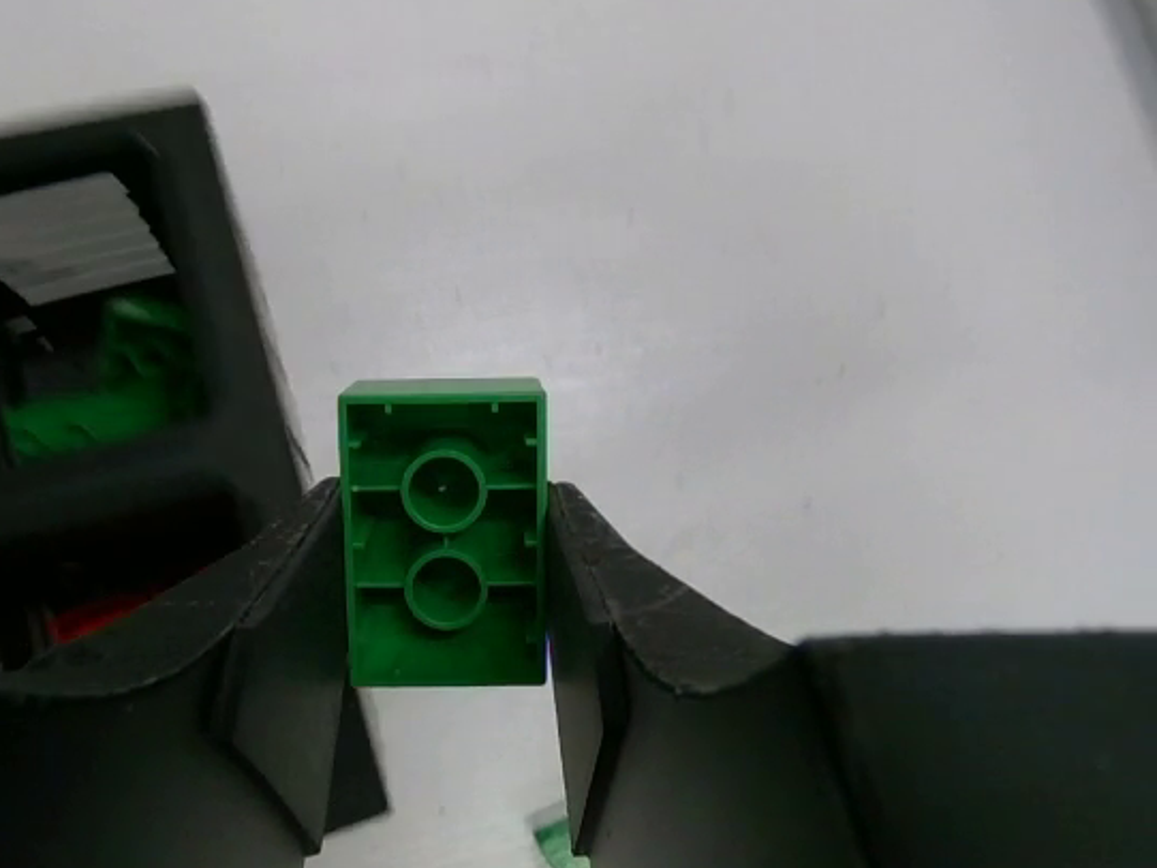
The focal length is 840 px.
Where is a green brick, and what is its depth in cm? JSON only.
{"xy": [441, 458], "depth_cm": 13.3}
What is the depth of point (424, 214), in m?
0.354
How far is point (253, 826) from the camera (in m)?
0.082
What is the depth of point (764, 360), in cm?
36.2
